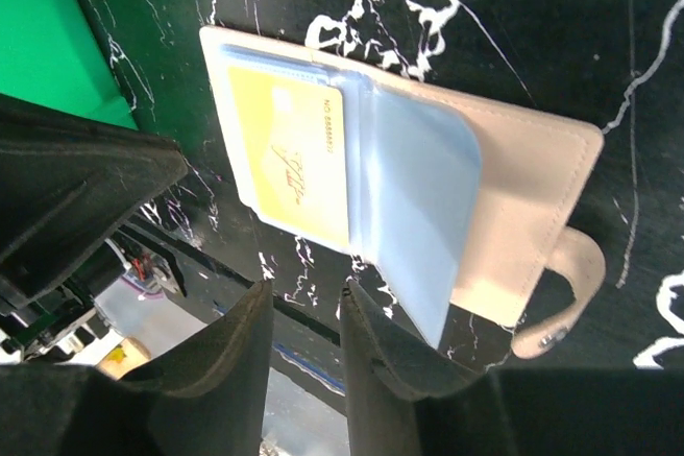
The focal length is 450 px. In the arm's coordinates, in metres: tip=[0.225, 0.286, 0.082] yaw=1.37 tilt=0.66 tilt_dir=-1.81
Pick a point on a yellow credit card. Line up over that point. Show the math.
Yellow credit card: at (289, 109)
Where the gripper would land: (391, 192)
Error right in the picture: about -0.048 m
Error up in the picture: about 0.020 m
Picture right, in the arm's axes = (cos(yaw), sin(yaw)) = (cos(1.37), sin(1.37)) = (0.199, 0.980)
Picture up, in the arm's axes = (-sin(yaw), cos(yaw)) = (-0.980, 0.199)
Move = error right * picture right + error up * picture up = -0.048 * (0.199, 0.980) + 0.020 * (-0.980, 0.199) = (-0.029, -0.043) m
Target = tip + move = (0.225, 0.286) + (-0.029, -0.043) = (0.196, 0.243) m
Length of the move = sqrt((-0.029)^2 + (-0.043)^2) = 0.052 m
Lined up before the move (within 0.02 m)? 0.052 >= 0.02, so no
